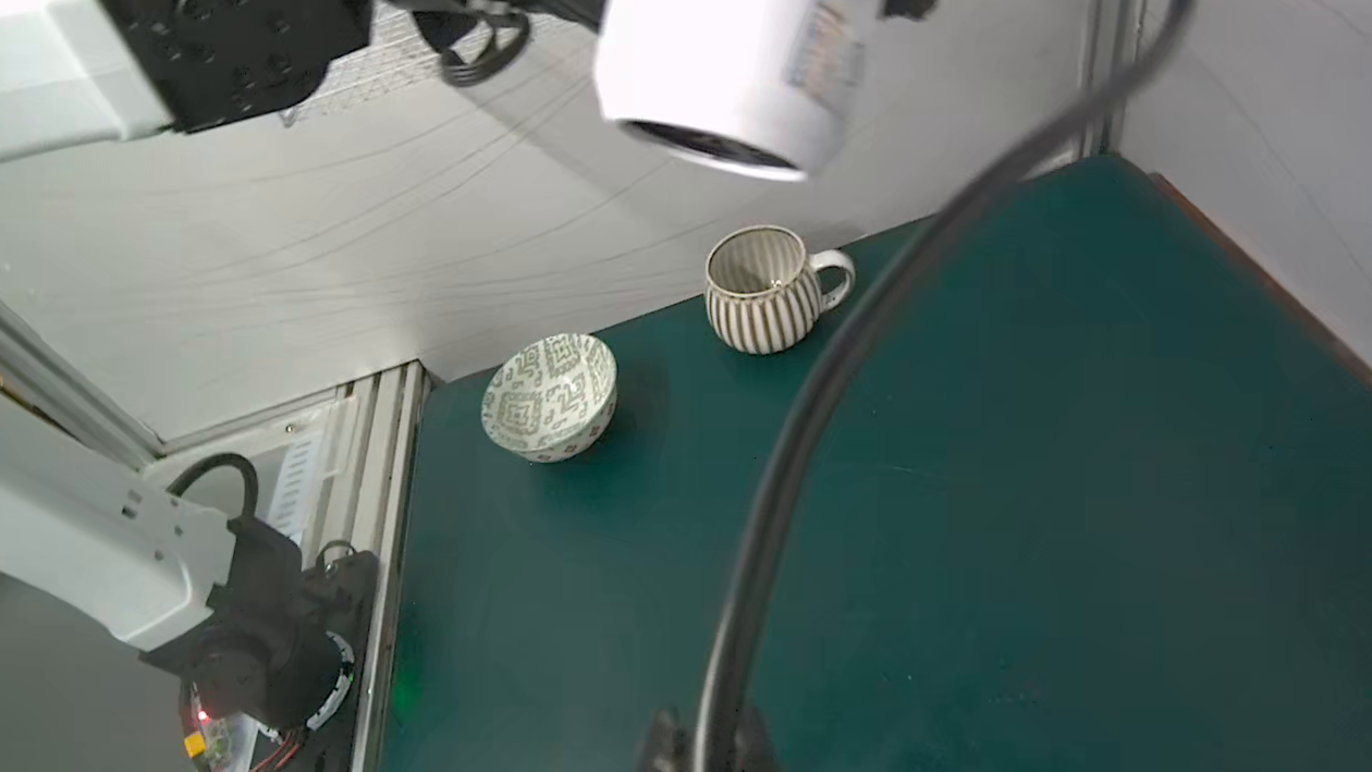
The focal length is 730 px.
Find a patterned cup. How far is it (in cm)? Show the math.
Location: (766, 302)
Edges: (705, 266), (821, 314)
Apparent size = √((821 − 705)² + (314 − 266)²) = 126 px
Real size ≈ 11.2 cm
Distance = focal length × real size ÷ apparent size = 730 × 11.2 ÷ 126 = 64.9 cm
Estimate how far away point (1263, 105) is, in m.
0.555
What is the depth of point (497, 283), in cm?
73.7
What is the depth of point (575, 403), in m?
0.669
